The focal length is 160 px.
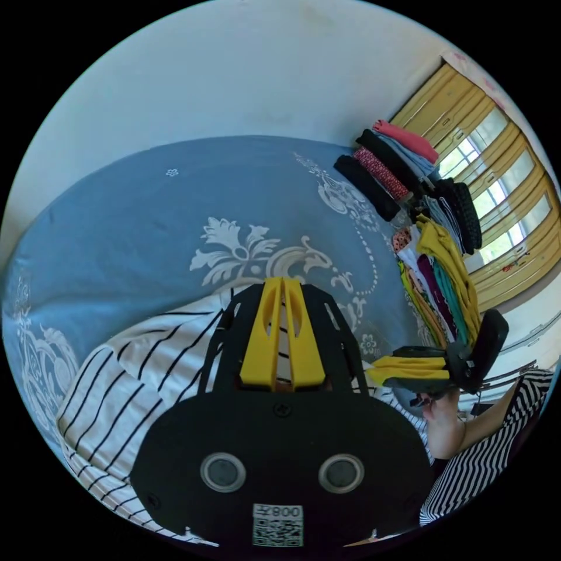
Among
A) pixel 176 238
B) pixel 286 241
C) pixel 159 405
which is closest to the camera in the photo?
pixel 159 405

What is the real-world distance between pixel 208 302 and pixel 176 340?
0.07 m

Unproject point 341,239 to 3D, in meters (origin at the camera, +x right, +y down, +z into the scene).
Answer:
(0.166, -0.136, 0.438)

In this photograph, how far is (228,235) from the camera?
0.30 m

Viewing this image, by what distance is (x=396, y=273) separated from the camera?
505 mm

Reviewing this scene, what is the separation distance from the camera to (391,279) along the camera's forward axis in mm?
476

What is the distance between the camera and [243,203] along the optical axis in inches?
13.41

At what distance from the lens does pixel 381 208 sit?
66.2 cm

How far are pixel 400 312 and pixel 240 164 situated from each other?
2.151ft

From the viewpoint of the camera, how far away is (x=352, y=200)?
1.928 feet

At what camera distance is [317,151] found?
67.6 cm

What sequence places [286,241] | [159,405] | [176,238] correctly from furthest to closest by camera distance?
[286,241], [176,238], [159,405]

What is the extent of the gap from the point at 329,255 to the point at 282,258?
130 millimetres

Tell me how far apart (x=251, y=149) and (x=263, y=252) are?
1.450 feet

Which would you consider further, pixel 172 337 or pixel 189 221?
pixel 189 221

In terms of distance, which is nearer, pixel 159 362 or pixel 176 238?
pixel 159 362

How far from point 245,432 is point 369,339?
14.51 inches

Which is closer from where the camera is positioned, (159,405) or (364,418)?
(364,418)

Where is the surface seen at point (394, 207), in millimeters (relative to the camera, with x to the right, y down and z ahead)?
(646, -466, 762)

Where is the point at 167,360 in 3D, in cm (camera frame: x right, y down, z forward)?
(-14.2, 9.0, 16.0)

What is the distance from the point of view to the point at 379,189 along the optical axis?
2.516 ft

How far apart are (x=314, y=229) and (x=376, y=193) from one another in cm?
61.2

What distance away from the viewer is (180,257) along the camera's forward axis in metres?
0.24
